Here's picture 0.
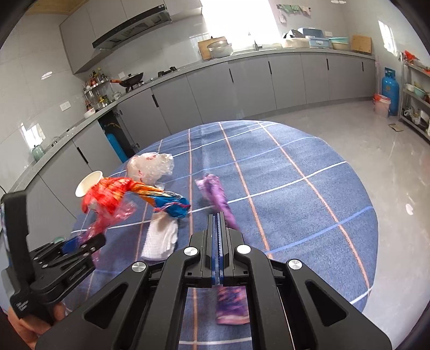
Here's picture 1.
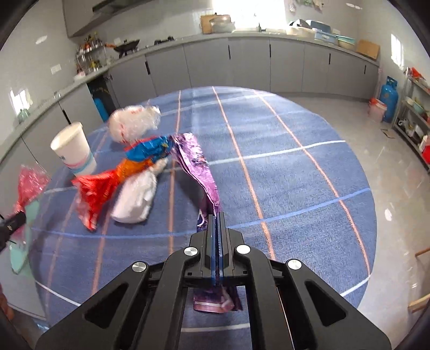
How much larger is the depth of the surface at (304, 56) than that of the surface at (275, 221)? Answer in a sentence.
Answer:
That's about 1.131 metres.
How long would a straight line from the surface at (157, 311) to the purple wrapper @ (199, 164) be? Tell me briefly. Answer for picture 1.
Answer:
About 0.136 metres apart.
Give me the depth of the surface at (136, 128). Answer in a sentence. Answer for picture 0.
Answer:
The surface at (136, 128) sits about 1.681 metres away.
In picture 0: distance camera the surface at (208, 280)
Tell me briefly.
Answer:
Close to 0.065 metres.
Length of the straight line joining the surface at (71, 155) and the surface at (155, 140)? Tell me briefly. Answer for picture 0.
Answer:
Looks like 1.073 metres.
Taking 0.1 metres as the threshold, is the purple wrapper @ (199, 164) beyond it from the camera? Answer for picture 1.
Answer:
Yes
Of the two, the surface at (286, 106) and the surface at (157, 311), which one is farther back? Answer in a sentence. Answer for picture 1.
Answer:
I think the surface at (286, 106).
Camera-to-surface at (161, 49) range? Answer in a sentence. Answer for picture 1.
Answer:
The surface at (161, 49) sits about 1.189 metres away.
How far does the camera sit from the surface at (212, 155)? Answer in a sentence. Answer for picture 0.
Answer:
I'd say 0.350 metres.
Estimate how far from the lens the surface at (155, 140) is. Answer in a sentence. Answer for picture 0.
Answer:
That's 1.814 metres.
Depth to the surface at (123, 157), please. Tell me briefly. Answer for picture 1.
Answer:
Roughly 0.259 metres.
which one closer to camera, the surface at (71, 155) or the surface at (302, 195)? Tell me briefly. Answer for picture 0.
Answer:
The surface at (302, 195), by the look of it.
